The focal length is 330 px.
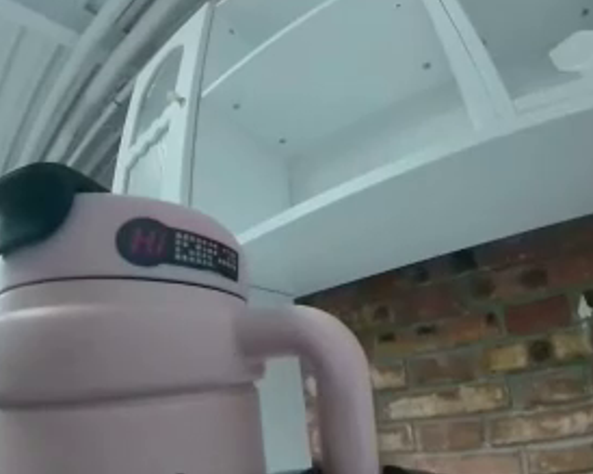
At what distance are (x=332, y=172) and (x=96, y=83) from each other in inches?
58.81

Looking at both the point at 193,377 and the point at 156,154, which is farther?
the point at 156,154

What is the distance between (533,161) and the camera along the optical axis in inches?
10.16

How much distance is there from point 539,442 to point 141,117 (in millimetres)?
975

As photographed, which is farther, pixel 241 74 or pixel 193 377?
pixel 241 74

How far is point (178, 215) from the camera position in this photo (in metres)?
0.107

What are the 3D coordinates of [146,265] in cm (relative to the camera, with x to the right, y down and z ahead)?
(-4.4, 0.7, 9.5)

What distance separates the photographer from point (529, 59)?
0.453m

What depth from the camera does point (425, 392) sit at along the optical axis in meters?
0.455

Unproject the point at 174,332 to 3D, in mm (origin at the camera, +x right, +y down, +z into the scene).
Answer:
(-35, 25, 89)

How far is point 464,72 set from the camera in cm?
26.4

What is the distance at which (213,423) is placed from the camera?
8.9 cm

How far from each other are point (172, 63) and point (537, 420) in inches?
38.72

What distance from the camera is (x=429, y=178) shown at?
288 mm

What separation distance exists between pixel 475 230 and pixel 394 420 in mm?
337

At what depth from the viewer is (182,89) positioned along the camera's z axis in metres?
0.593

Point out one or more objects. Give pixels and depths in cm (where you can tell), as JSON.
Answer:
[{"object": "red brick back wall", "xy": [574, 360], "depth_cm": 33.6}, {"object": "lid", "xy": [66, 208]}]

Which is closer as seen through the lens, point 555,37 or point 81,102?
point 555,37
